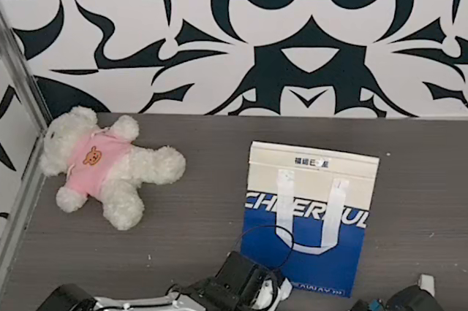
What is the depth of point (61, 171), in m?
1.097
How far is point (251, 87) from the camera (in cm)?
120.7
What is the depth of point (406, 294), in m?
0.742
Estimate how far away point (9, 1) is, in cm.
102.0
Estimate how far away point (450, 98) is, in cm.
122.9
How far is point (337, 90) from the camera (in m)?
1.210
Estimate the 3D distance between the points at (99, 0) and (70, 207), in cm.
39.2
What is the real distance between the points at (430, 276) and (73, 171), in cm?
69.3
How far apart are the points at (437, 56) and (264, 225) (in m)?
0.562
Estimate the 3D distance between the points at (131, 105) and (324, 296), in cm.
62.4
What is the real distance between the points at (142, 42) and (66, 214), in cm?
37.2
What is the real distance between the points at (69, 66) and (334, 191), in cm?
66.8
